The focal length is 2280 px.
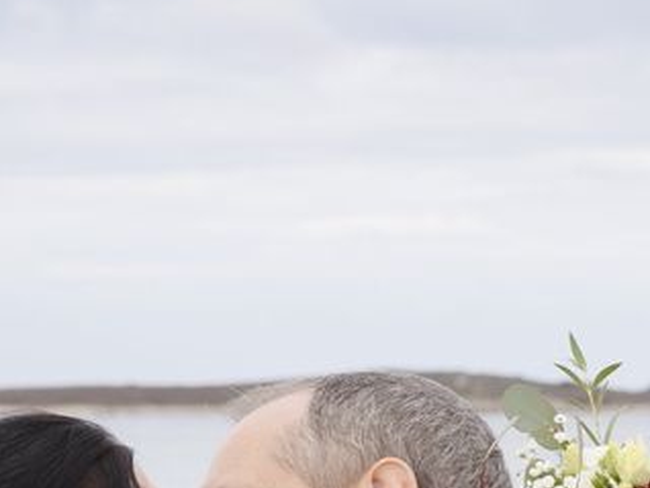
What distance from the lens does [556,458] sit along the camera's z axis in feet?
13.0

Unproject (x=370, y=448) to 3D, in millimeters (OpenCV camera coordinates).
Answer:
(96, 425, 4730)

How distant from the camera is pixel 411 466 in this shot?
470cm

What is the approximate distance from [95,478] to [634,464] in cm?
122

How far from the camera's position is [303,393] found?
487cm

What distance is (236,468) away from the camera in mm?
4872

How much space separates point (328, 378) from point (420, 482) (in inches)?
13.8

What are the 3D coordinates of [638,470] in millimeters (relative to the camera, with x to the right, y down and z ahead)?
(524, 379, 3797)

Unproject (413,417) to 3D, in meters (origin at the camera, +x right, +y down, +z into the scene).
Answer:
(0.19, 0.36, 4.77)

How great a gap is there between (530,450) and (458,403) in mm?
845

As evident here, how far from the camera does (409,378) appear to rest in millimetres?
4899

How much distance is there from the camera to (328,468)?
187 inches

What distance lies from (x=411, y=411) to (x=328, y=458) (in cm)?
20

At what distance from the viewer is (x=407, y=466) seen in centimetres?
469

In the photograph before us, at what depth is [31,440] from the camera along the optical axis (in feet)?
14.8

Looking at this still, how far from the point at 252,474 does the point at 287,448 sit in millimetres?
108

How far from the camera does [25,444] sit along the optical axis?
4504 millimetres

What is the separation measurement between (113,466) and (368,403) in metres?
0.59
